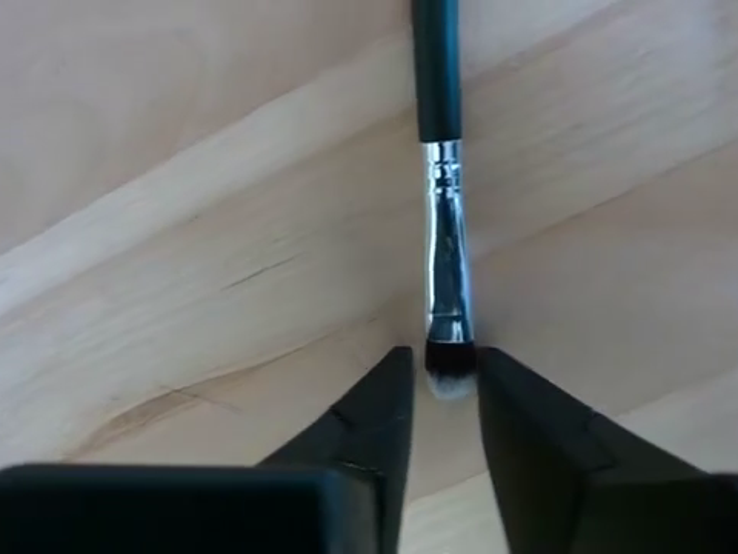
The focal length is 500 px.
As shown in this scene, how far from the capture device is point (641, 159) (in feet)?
0.269

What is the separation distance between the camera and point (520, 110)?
0.266 feet

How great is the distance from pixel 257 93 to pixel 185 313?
4.3cm

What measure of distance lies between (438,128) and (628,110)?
0.032 metres

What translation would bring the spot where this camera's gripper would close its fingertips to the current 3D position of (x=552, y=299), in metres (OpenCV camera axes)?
(0.018, -0.016, -0.018)

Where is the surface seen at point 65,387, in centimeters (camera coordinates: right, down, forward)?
(-6.2, 2.2, 10.4)

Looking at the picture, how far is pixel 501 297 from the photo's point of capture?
0.091 metres

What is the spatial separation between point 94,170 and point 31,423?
58mm

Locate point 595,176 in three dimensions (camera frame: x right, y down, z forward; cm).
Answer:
(3.9, -1.7, 8.4)

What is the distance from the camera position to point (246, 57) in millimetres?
82

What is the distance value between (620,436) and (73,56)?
102 millimetres

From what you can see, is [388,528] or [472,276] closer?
[388,528]

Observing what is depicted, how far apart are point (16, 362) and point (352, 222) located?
0.074 metres

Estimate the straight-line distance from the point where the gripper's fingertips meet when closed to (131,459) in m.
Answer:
0.070

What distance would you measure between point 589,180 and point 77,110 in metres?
0.088

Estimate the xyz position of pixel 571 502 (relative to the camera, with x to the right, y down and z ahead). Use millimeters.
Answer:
(24, 27, 57)

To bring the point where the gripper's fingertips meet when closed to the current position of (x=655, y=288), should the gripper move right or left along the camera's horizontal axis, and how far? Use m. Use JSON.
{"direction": "right", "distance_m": 0.037}

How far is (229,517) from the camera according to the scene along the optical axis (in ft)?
0.117

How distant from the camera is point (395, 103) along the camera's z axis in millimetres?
82

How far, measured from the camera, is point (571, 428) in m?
0.067

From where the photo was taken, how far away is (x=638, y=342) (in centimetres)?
9.2

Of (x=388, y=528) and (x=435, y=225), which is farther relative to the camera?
(x=435, y=225)

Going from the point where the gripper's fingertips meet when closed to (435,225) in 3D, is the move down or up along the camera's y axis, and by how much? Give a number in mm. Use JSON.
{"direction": "up", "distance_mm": 29}

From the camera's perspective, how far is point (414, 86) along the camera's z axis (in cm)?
8.1
